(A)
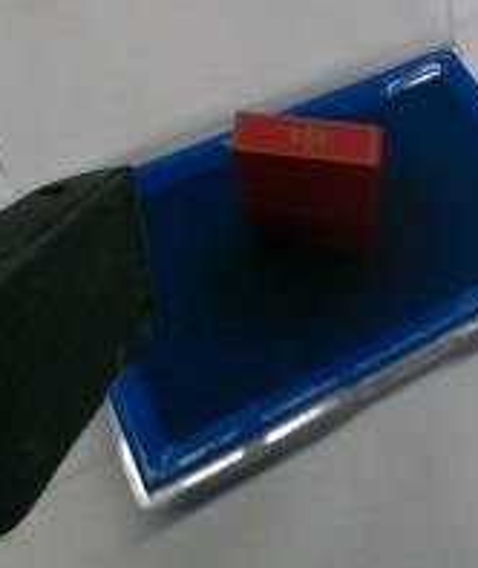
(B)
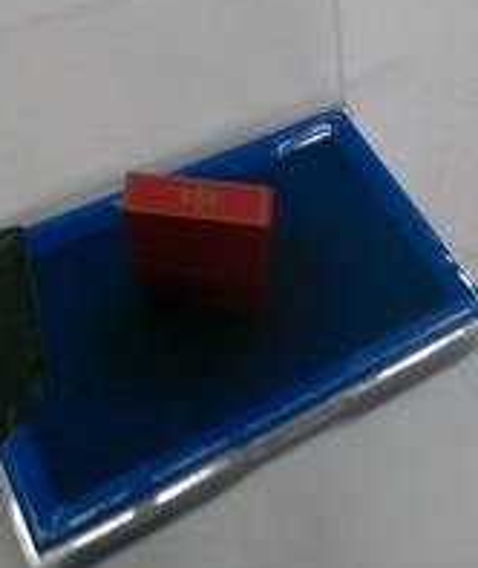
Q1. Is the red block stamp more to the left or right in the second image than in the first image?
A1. left

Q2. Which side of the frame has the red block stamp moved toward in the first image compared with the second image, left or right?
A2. right

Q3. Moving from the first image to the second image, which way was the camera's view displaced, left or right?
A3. right

